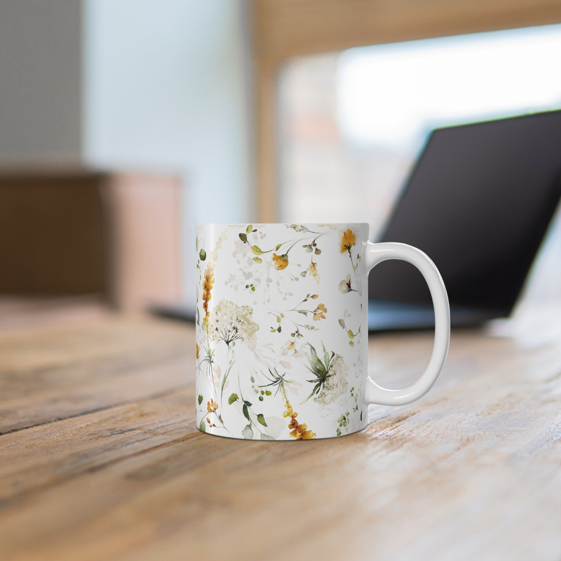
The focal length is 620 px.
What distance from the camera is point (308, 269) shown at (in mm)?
385

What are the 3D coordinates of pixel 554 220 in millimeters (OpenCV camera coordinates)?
(383, -84, 870)

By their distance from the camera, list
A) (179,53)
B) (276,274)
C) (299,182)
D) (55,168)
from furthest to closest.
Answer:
(299,182), (179,53), (55,168), (276,274)

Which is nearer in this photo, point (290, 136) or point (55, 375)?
point (55, 375)

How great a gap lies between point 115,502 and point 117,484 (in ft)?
0.08

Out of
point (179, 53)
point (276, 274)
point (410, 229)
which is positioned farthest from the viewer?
point (179, 53)

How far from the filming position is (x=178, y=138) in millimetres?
2820

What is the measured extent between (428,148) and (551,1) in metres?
1.99

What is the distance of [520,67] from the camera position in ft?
8.74

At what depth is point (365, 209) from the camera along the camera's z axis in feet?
10.2

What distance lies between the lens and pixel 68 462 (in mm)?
354

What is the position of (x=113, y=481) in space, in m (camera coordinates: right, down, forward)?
(-0.09, 0.10, 0.32)

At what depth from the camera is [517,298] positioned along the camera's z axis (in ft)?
2.97

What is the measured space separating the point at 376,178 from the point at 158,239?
1260mm

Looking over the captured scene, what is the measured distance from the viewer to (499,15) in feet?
8.68

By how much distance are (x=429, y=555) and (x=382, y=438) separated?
0.15 metres

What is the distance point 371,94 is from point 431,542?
2.94 m

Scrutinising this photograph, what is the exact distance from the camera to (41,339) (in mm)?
850

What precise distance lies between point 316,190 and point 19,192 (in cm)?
160

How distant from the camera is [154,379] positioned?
588 millimetres

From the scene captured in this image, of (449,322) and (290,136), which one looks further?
(290,136)

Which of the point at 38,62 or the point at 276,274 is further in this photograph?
the point at 38,62

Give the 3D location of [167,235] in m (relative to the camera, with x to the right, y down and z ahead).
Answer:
(-0.42, -0.17, 2.31)
